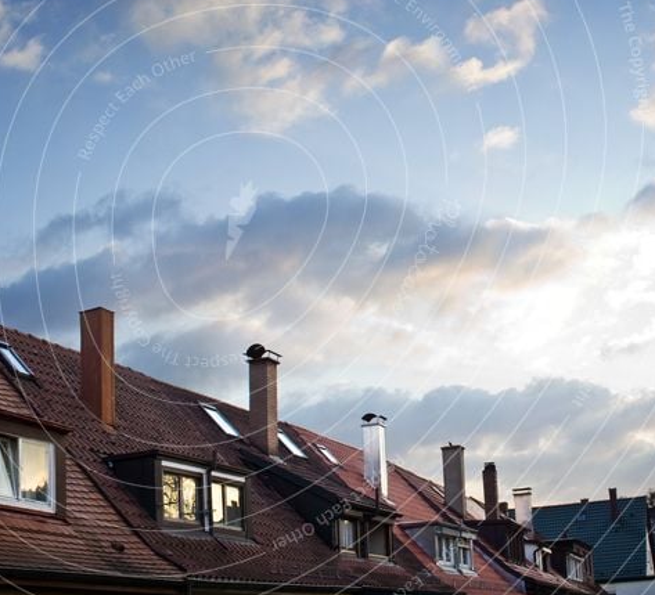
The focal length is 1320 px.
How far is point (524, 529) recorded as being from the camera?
30.7 meters

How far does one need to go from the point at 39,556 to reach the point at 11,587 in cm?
79

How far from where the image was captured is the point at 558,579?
104 ft

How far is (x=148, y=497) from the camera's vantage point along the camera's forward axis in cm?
1651

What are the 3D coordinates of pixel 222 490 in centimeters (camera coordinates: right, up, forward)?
(-146, -267, 1825)

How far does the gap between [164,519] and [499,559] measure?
1379cm

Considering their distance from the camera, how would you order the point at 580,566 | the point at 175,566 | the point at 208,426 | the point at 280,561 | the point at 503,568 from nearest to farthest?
the point at 175,566
the point at 280,561
the point at 208,426
the point at 503,568
the point at 580,566

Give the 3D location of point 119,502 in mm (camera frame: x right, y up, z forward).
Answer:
(-2523, -2499, 15963)

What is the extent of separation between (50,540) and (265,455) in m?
8.58

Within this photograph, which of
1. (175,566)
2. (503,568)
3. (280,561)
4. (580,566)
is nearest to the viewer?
(175,566)

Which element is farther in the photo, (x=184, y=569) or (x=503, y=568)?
(x=503, y=568)

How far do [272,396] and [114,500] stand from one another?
24.0 ft

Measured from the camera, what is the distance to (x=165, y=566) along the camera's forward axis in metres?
15.0

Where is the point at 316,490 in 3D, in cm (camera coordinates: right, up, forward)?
(-18, -309, 2126)

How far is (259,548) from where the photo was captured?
18.2 metres

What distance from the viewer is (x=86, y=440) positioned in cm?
1697

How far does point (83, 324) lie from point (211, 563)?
3914mm

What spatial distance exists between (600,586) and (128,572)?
26458 millimetres

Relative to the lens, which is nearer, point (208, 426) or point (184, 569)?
point (184, 569)

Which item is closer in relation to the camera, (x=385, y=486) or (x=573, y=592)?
(x=385, y=486)

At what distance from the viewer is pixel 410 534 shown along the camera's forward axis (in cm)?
2429

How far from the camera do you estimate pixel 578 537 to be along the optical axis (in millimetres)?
39009

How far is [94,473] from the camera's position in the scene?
53.0 feet
